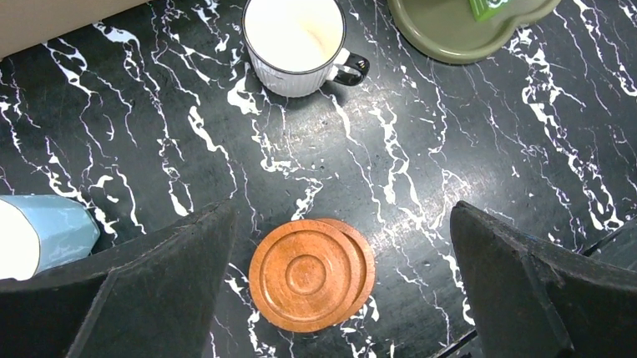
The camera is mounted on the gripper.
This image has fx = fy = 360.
Question: Suppose a tracker confused the two and placed the white-and-blue cup seen at 50,232 at the white mug seen at 293,13's location. In the image, is its error toward the right or left?
Answer: right

Question: If the white mug seen at 293,13's image x-coordinate (increasing rightward) were mistakenly reported using the white-and-blue cup seen at 50,232's, would the value be too small or too large?
Answer: too small

Question: Which has less clearance from the photo's top edge, the white-and-blue cup seen at 50,232 or the white mug seen at 293,13?
Answer: the white mug

